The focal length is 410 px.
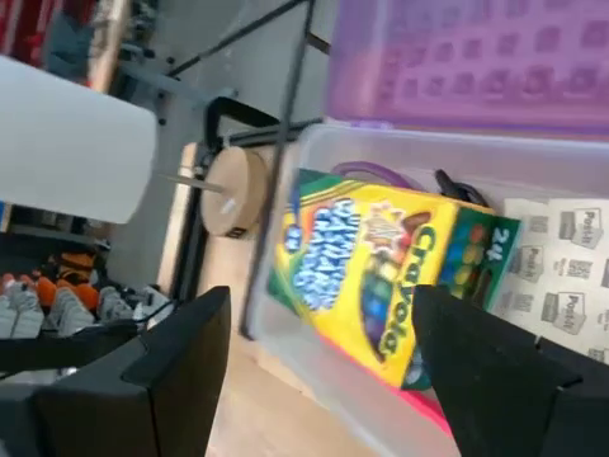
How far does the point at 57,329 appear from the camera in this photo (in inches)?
98.57

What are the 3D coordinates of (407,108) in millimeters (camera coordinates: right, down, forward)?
(55, -64, 223)

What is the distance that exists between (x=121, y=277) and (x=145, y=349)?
12.877ft

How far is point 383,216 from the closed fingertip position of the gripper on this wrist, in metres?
0.070

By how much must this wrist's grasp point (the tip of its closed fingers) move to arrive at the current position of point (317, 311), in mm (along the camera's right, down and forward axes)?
(2, 19, 79)

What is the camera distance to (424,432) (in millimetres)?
177

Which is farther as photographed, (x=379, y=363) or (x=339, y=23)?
(x=339, y=23)

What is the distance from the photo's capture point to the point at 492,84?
0.190m

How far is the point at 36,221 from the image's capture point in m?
3.770

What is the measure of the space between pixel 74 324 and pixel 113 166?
243.7cm

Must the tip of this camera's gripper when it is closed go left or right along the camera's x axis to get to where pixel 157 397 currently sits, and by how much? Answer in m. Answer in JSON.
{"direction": "left", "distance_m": 0.025}

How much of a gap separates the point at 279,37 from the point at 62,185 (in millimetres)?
2074

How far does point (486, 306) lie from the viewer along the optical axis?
0.156 m

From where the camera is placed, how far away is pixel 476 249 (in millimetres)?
153

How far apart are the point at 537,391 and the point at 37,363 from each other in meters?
0.642

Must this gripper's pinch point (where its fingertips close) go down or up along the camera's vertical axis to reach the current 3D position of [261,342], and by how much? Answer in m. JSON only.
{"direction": "down", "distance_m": 0.046}

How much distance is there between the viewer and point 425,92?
217 millimetres

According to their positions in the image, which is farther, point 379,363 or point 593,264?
point 379,363

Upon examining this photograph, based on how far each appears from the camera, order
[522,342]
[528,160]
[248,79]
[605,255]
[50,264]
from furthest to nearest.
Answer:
[50,264] > [248,79] > [528,160] > [605,255] > [522,342]

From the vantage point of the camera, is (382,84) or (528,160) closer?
(528,160)

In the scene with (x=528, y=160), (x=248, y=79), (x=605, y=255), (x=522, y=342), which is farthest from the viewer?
(x=248, y=79)

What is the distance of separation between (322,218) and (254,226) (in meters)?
0.406

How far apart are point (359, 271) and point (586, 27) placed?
0.127m

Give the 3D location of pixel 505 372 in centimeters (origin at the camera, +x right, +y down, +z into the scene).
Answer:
(3.4, 2.4, 7.0)

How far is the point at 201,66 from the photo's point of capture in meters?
3.060

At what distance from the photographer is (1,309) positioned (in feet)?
7.362

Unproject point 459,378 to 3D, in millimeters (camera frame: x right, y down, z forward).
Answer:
(31, 30, 84)
